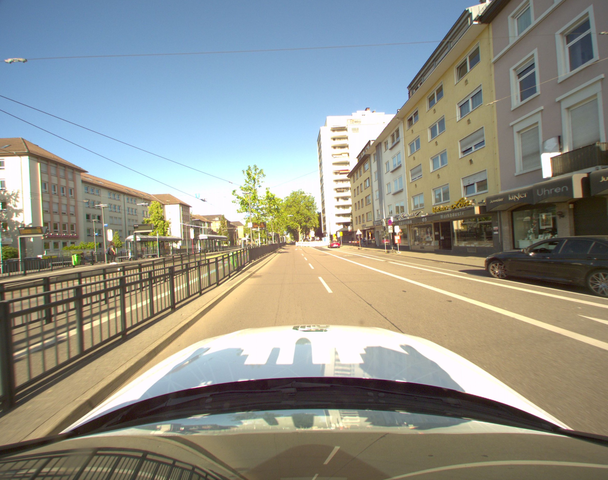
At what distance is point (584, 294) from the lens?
18.3 feet

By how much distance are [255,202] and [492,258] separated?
15336mm

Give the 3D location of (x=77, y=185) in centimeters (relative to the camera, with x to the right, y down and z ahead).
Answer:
(-4394, -996, 4338)

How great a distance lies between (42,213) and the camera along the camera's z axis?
3680 cm

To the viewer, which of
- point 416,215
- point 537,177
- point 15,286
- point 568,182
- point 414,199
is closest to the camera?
point 568,182

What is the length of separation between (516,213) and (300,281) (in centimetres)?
1373

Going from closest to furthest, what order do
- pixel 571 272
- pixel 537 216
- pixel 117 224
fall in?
pixel 571 272
pixel 537 216
pixel 117 224

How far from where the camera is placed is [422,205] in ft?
74.3

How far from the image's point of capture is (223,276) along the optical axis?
27.6ft

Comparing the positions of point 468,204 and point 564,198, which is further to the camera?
point 468,204

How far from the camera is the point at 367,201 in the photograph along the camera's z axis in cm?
3793

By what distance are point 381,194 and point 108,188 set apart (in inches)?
2572

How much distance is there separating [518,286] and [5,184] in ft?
213

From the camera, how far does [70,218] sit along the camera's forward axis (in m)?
41.7

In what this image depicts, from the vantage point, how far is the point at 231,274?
9726 millimetres

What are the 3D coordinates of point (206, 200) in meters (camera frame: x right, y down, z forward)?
(-8.74, -3.20, 19.47)

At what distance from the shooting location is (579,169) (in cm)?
957

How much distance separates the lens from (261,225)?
2532 centimetres

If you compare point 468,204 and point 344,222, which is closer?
point 468,204

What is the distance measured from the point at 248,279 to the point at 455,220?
1646 cm

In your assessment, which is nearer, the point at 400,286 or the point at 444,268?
the point at 400,286

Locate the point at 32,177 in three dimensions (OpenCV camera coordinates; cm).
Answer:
(-4341, -951, 3583)

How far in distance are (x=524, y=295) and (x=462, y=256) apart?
10646 millimetres
